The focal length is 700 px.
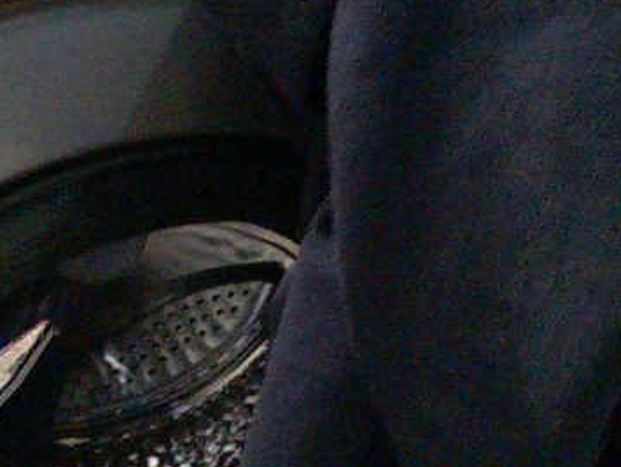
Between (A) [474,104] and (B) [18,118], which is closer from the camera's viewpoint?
(A) [474,104]

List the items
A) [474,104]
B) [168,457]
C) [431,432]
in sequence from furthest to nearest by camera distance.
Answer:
[168,457], [431,432], [474,104]

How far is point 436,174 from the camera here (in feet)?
0.385

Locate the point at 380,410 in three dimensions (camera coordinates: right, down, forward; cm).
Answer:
(1.5, 3.7, 14.8)

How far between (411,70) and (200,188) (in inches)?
7.42

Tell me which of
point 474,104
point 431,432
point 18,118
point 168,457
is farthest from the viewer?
point 168,457

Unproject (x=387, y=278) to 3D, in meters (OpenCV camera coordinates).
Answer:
(0.014, 0.008, 0.129)

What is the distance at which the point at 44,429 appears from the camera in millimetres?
92

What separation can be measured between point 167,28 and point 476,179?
0.525ft

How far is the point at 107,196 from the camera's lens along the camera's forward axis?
10.67 inches

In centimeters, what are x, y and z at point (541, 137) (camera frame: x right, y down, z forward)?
(3.4, -1.4, 10.5)

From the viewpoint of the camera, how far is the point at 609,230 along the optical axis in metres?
0.104

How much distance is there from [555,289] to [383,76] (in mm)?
43

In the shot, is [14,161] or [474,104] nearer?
[474,104]

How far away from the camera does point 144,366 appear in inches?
31.44

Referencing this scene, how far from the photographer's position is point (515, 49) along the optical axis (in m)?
0.105

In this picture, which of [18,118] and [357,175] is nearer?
[357,175]

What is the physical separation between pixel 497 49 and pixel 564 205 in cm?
2.5

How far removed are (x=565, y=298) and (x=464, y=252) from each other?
1.8cm

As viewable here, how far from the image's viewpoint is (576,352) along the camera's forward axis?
110 mm

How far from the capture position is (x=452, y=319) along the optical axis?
0.412 feet

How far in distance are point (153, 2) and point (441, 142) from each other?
0.150 m

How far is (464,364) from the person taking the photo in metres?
0.127
